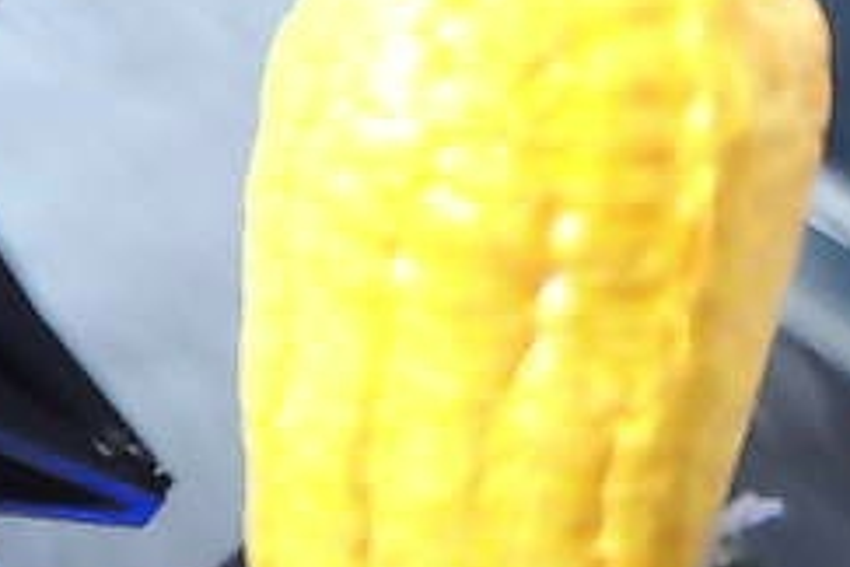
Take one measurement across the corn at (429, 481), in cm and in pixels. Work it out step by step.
True span ≈ 3.3 cm
Edge pixels: (247, 450), (713, 530)
Span in pixels = √((713 − 247)² + (530 − 450)²) = 473 px
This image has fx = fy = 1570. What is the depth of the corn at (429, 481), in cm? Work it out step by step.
Depth = focal length × true span ÷ span in pixels = 1570 × 3.3 ÷ 473 = 11.0 cm
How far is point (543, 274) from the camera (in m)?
0.098
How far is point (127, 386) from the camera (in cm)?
57.1
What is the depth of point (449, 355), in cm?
10.0
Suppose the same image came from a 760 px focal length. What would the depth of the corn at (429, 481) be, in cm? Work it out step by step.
Depth = focal length × true span ÷ span in pixels = 760 × 3.3 ÷ 473 = 5.3 cm
